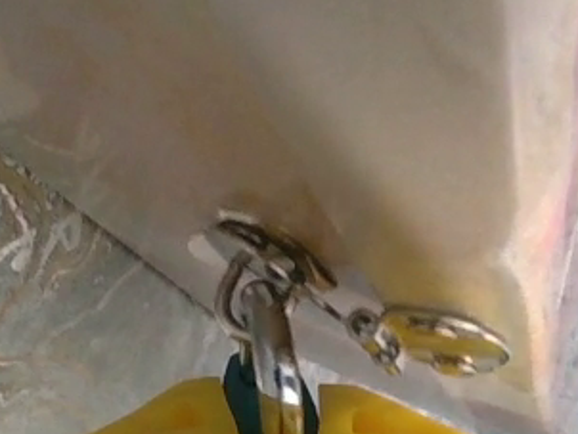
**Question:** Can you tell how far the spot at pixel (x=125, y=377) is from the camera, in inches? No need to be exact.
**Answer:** 7 inches

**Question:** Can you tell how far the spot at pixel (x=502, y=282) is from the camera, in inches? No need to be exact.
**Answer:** 3 inches

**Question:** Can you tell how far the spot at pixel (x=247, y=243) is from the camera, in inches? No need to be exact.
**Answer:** 3 inches

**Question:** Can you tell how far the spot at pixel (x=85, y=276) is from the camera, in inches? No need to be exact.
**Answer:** 6 inches

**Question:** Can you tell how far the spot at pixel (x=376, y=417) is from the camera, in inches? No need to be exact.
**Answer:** 3 inches

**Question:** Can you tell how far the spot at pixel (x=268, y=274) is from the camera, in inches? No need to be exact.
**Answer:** 3 inches

